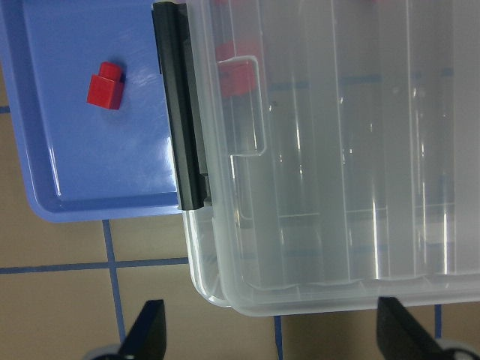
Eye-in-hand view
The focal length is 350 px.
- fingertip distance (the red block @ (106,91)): 37.7 cm
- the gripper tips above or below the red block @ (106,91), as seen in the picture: below
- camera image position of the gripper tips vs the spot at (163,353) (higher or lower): higher
